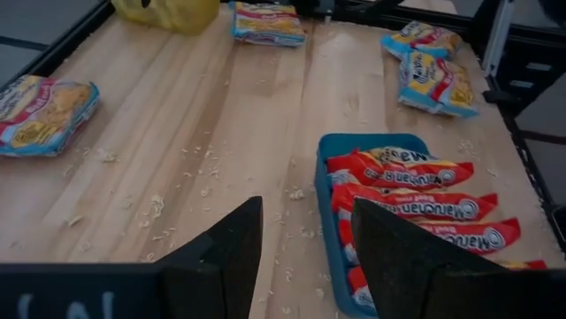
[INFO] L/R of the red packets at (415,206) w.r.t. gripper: right
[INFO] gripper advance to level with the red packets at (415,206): 115 mm
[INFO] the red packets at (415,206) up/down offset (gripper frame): 60 mm down
